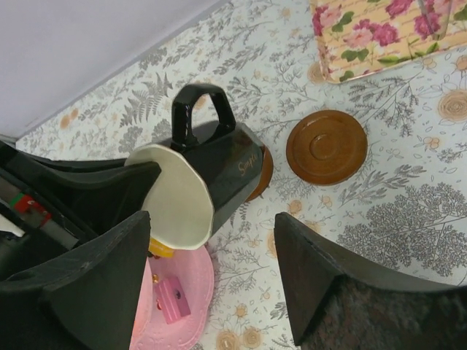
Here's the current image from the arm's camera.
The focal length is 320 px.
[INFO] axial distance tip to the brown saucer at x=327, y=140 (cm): 24.4
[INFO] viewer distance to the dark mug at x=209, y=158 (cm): 21.7
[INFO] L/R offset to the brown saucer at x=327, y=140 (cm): right by 16.1
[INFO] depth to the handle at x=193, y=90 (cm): 20.1
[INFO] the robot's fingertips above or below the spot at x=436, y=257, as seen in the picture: above
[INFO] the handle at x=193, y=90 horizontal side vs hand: left
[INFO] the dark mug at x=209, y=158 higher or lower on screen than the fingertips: higher
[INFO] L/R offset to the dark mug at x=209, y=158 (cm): left by 0.2
